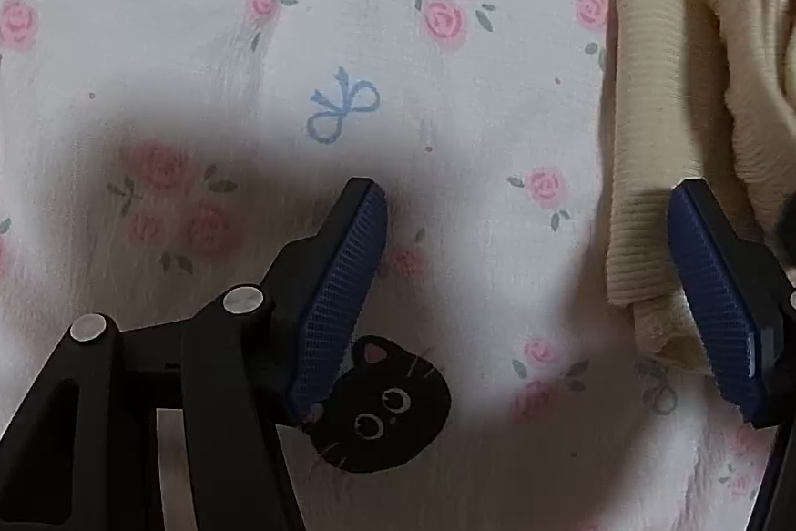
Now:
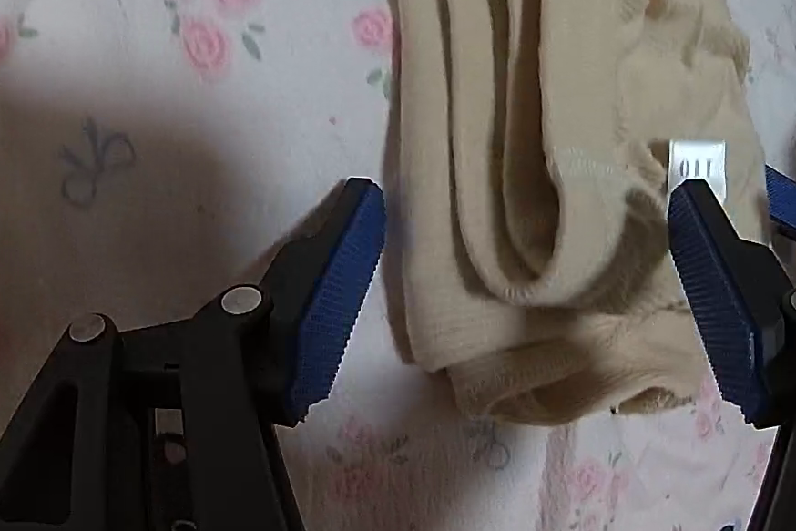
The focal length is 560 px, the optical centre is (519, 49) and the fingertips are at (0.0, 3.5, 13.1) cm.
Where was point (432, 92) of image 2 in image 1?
[642, 62]
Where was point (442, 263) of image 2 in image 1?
[643, 207]
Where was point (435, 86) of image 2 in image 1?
[646, 57]
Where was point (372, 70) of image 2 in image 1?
[589, 43]
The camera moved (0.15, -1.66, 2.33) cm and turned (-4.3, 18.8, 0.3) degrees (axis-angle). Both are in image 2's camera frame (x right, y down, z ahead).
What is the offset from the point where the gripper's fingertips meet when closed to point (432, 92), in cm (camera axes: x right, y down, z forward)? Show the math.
In image 1: (642, 62)
Lens distortion: small
Without the rotation = (642, 62) rotated by (4.3, -18.8, -0.3) degrees = (456, 20)
Shift in y = 20 - 92 = -72 px
Pixels from centre = 20 - 49 = -29 px
Depth = (focal length * move down - pixels from centre * move ahead) / shift = (560 * (-1.66) - (-29) * 2.33) / (-72) = (-929.6 - (-67.57)) / (-72) = -862.03 / (-72) = 12.0 cm
Right of the camera = (x - centre x) * depth / focal length = (432 - 519) * 12.0 / 560 = -1.9 cm
Down from the camera = (y - centre y) * depth / focal length = (92 - 49) * 12.0 / 560 = 0.9 cm
From the fingertips = (right, down, depth) - fingertips = (-1.9, 0.9, 12.0) - (0.0, 3.5, 13.1) = (-1.9, -2.6, -1.1) cm
Between the fingers? no
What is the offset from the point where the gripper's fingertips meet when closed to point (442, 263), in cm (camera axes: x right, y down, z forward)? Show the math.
In image 1: (643, 207)
Lens distortion: small
Without the rotation = (643, 207) rotated by (4.3, -18.8, -0.3) degrees = (457, 160)
Shift in y = 160 - 263 = -103 px
Pixels from centre = 160 - 49 = 111 px
Depth = (focal length * move down - pixels from centre * move ahead) / shift = (560 * (-1.66) - 111 * 2.33) / (-103) = (-929.6 - 258.63) / (-103) = -1188.23 / (-103) = 11.5 cm
Right of the camera: about -1.7 cm
Down from the camera: about 4.7 cm
From the fingertips = (right, down, depth) - fingertips = (-1.7, 4.7, 11.5) - (0.0, 3.5, 13.1) = (-1.7, 1.2, -1.6) cm
Between the fingers? yes
